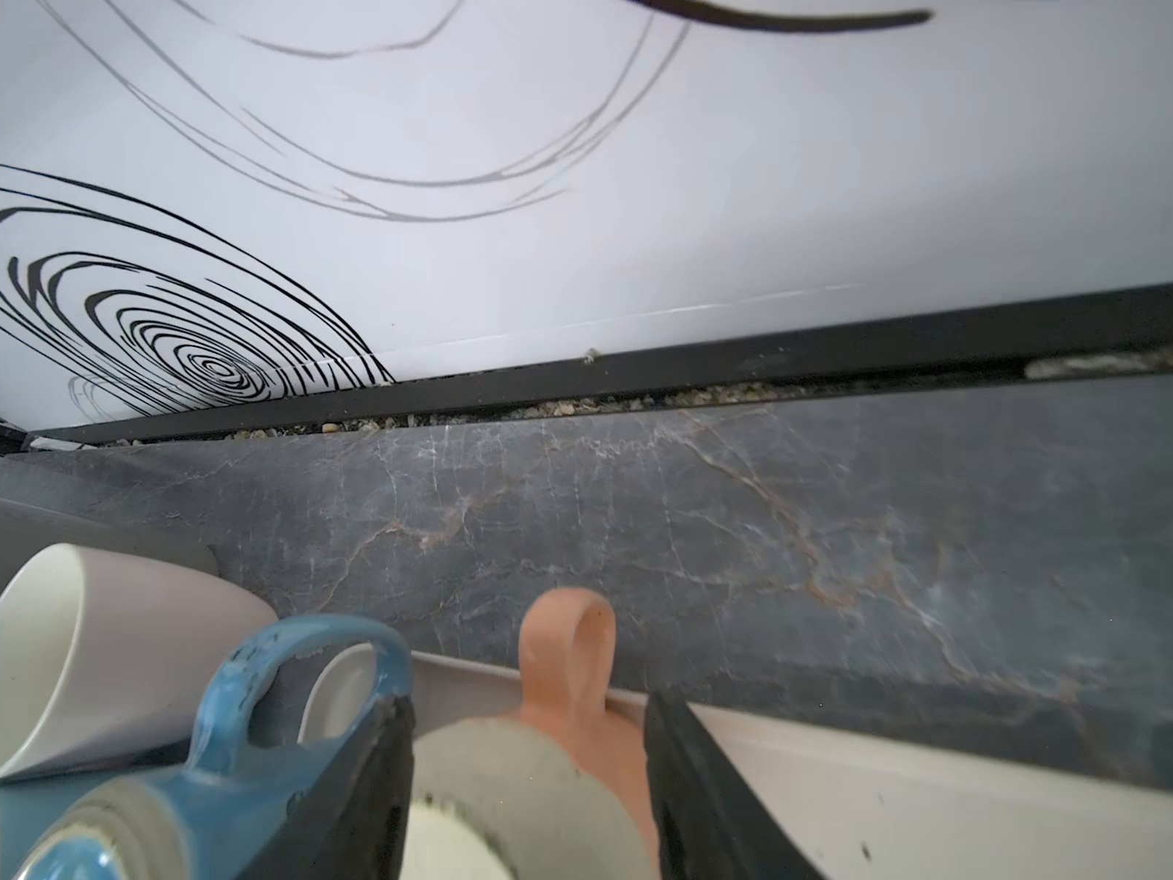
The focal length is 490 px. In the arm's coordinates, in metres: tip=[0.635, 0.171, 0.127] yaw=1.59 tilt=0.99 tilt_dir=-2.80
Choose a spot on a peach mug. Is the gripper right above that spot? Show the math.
Peach mug: at (572, 662)
Where the gripper would land: (650, 704)
Error right in the image ≈ -0.010 m
Error up in the image ≈ 0.011 m
Image right, in the arm's axes = (cos(yaw), sin(yaw)) = (cos(1.59), sin(1.59)) = (-0.019, 1.000)
Image up, in the arm's axes = (-sin(yaw), cos(yaw)) = (-1.000, -0.019)
Move = error right * image right + error up * image up = -0.010 * (-0.019, 1.000) + 0.011 * (-1.000, -0.019) = (-0.011, -0.010) m
Goal = tip + move = (0.635, 0.171) + (-0.011, -0.010) = (0.624, 0.161) m
Length of the move = sqrt((-0.011)^2 + (-0.010)^2) = 0.015 m
Lined up (within 0.02 m)? 0.015 < 0.02, so yes
